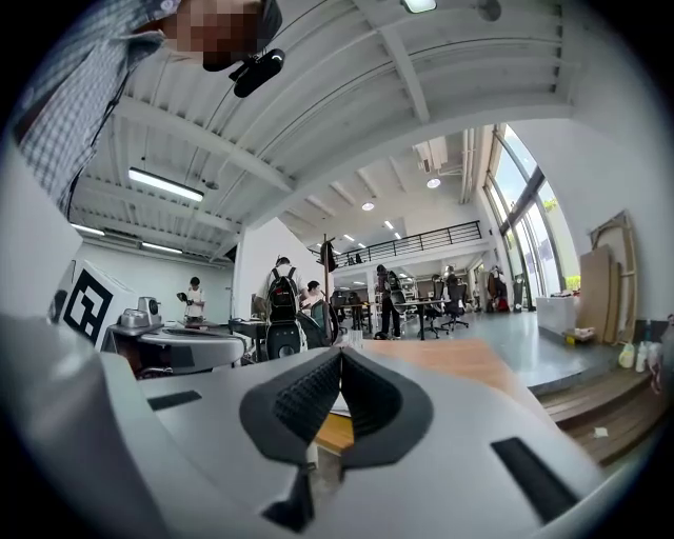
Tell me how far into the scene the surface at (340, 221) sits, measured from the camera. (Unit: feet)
The z-distance from the camera to the surface at (340, 221) is 22.6 feet.

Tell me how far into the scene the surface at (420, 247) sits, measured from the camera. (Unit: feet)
The z-distance from the camera to the surface at (420, 247) is 19.3 feet.

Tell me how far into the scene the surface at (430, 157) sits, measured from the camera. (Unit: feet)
The z-distance from the camera to the surface at (430, 157) is 12.9 feet.

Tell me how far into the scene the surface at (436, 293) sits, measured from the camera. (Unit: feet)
The z-distance from the camera to the surface at (436, 293) is 9.0 feet.

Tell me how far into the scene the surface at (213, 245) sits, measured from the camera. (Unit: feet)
The z-distance from the camera to the surface at (213, 245) is 13.7 feet.

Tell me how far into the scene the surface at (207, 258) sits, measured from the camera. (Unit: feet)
The z-distance from the camera to the surface at (207, 258) is 14.6 feet.

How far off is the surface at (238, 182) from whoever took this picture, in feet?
The surface at (238, 182) sits 6.9 feet from the camera.

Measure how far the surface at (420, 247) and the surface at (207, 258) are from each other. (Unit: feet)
A string stretched from the surface at (420, 247) to the surface at (207, 258) would measure 25.6 feet.

